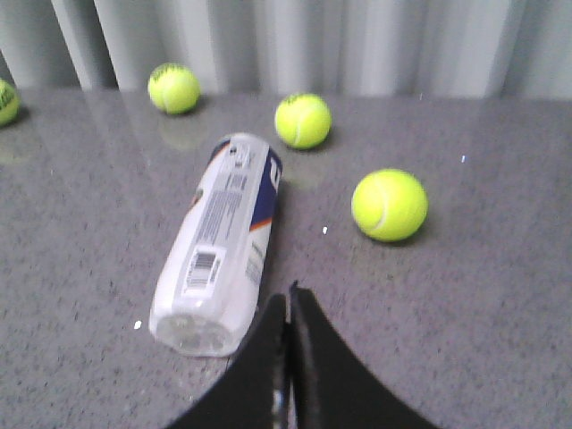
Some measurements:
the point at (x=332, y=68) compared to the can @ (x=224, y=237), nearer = The can @ (x=224, y=237)
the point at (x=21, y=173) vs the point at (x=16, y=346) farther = The point at (x=21, y=173)
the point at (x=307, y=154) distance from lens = 0.532 metres
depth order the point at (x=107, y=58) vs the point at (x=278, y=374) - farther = The point at (x=107, y=58)
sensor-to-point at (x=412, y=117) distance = 0.592 metres
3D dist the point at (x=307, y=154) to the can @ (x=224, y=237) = 0.234 metres
